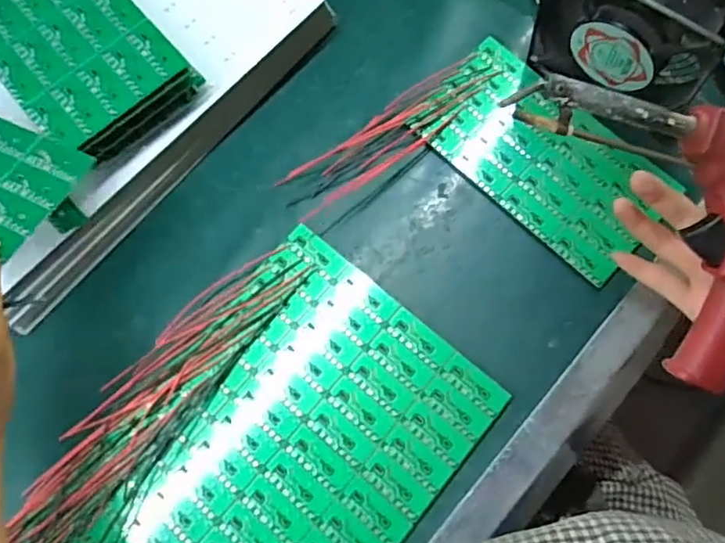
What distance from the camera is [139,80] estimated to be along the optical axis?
414mm

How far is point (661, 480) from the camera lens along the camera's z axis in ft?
1.66

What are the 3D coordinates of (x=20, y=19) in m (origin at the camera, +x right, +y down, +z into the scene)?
(-0.230, -0.172, 0.434)

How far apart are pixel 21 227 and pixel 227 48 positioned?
0.19 m

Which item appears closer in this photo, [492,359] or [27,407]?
[492,359]

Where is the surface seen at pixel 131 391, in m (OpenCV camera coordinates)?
(-0.152, 0.079, 0.431)

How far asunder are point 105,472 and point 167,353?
0.08 metres

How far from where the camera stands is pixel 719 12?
0.34 m

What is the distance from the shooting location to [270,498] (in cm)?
40.6

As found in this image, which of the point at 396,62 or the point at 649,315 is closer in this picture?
the point at 649,315

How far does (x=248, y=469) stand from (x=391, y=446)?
93 millimetres

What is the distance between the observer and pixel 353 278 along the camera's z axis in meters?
0.43

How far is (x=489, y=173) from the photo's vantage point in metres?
0.44

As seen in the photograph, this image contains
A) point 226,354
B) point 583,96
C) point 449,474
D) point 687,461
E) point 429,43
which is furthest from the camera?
point 687,461

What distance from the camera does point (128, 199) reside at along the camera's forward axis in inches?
17.71

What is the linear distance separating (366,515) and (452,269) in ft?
0.56

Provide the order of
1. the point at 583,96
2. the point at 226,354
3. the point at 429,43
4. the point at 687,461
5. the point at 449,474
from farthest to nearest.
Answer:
the point at 687,461 > the point at 429,43 > the point at 226,354 > the point at 449,474 > the point at 583,96

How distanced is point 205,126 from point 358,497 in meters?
0.28

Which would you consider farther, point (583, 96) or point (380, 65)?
point (380, 65)

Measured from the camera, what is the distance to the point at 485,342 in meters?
0.42

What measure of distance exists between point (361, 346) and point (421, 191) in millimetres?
121

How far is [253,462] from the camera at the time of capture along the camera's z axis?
0.41 m

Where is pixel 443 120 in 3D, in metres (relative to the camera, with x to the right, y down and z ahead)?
(0.062, -0.115, 0.454)
